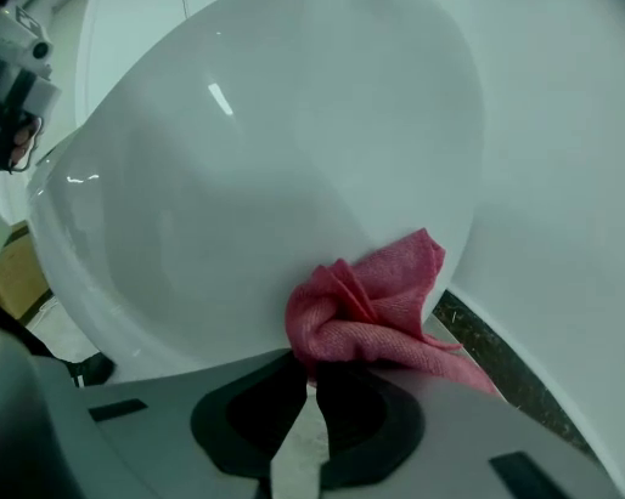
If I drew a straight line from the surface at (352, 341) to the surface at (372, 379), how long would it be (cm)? 2.1 centimetres
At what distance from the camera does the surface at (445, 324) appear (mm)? 368 millimetres
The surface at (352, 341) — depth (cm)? 8.1 centimetres
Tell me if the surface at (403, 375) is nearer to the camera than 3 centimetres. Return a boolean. false
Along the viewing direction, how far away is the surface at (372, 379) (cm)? 6.4 centimetres
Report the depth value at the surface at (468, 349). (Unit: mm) 304 millimetres
